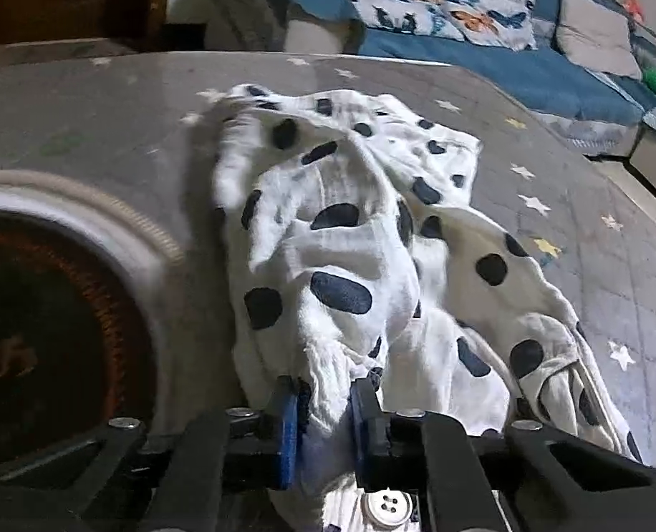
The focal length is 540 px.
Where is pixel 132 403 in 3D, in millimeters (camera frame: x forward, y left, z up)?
(224, 88, -63)

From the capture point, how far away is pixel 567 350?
21.8 centimetres

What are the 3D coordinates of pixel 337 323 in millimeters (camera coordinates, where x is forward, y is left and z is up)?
(186, -3, -20)

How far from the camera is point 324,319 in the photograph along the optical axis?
0.603 feet

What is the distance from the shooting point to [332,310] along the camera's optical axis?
0.187m

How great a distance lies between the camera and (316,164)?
26.4 centimetres

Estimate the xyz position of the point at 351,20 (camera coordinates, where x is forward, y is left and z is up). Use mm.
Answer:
(1353, -67, 675)

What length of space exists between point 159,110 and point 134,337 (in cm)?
22.9

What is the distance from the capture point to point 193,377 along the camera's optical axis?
24.2cm

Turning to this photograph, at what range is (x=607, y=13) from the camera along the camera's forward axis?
240.3 cm

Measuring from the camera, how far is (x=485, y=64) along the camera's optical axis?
185.5cm

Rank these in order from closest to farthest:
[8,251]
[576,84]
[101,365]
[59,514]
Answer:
[59,514]
[101,365]
[8,251]
[576,84]

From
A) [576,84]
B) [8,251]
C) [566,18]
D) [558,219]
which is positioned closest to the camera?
[8,251]

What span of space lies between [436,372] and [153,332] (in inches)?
5.54

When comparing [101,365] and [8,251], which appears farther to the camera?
[8,251]

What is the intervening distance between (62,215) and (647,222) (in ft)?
1.721

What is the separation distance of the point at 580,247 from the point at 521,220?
0.185 feet

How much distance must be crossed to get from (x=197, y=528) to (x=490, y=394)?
0.167 meters

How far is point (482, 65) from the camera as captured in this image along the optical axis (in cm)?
182.5

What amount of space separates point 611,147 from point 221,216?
7.801 ft

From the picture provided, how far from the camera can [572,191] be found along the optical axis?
477 millimetres

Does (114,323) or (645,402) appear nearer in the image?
(114,323)

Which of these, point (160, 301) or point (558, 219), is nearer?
point (160, 301)
